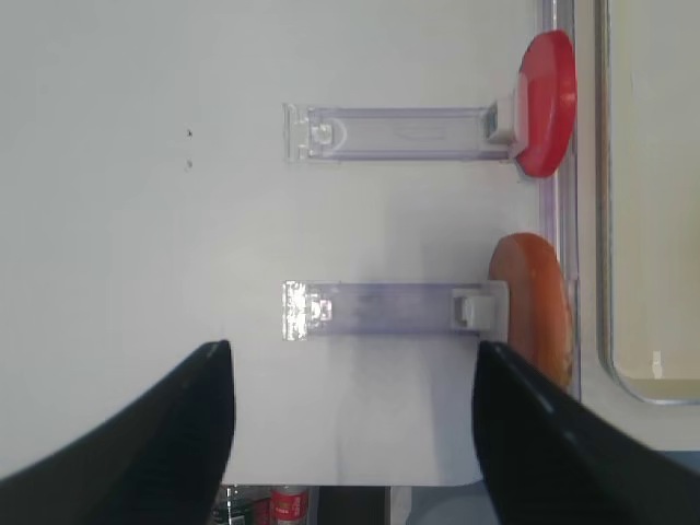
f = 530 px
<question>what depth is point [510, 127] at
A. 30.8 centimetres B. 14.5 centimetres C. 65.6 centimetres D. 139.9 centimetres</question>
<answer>A</answer>
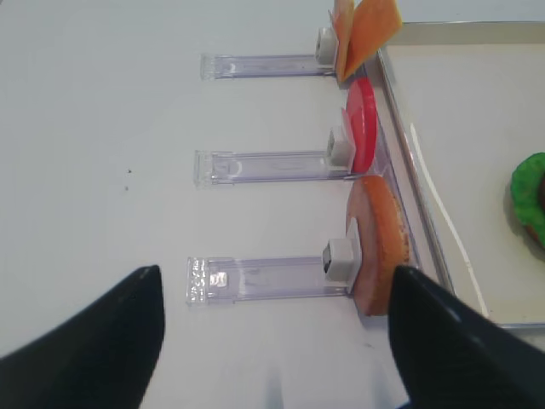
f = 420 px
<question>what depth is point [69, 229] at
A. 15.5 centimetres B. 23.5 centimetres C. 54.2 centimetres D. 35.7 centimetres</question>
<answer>D</answer>
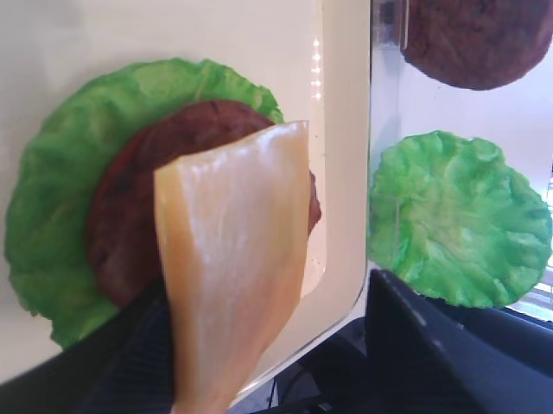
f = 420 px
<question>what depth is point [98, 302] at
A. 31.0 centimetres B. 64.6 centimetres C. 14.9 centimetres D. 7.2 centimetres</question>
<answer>C</answer>
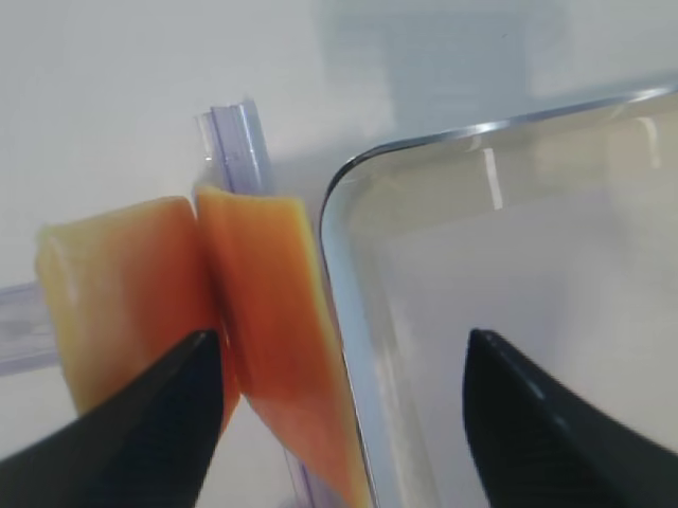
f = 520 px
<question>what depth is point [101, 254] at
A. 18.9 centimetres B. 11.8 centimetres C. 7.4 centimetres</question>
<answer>B</answer>
